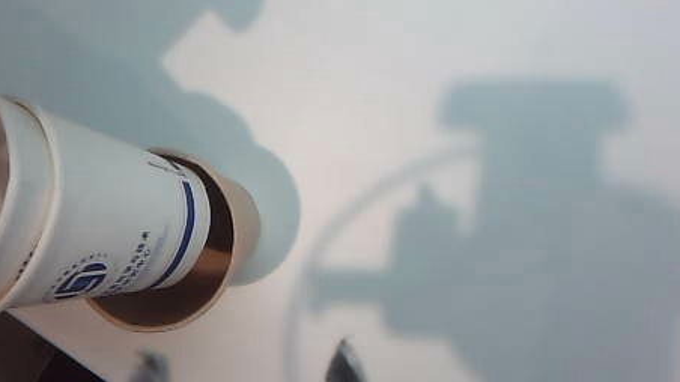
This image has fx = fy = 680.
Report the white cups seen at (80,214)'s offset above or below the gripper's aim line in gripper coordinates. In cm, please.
down by 6.0

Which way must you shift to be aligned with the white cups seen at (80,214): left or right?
left

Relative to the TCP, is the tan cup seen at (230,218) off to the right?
No.

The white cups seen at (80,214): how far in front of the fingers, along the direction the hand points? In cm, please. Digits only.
9.6

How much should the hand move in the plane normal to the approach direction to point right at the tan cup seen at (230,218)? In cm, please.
left by 3.1, down by 11.8

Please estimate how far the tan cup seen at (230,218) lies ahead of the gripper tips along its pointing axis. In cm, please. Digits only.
15.8

